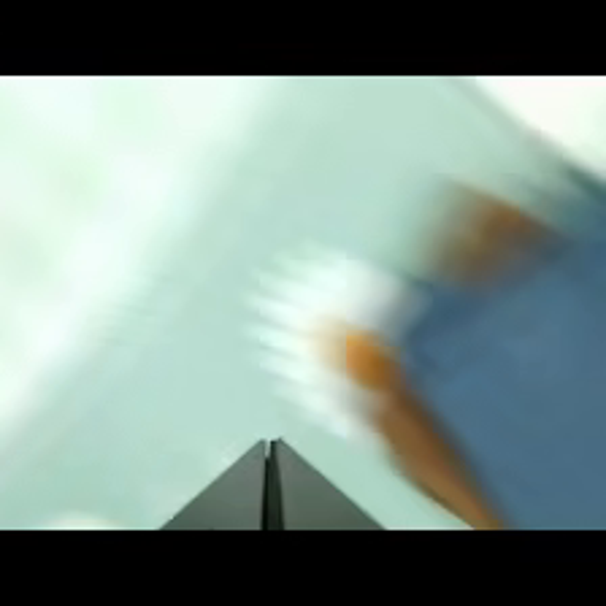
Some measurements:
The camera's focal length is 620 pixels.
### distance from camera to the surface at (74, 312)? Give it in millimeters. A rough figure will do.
Roughly 516 millimeters.

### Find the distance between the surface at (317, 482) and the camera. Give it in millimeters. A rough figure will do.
It's 157 millimeters away.

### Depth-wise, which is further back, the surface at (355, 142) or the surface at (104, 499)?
The surface at (104, 499) is farther.

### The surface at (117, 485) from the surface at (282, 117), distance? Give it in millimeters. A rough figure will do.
About 326 millimeters.

